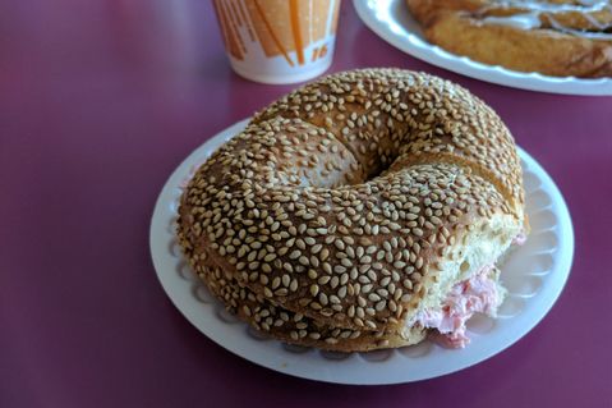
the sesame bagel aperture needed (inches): 4.6
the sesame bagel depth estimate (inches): 12.3
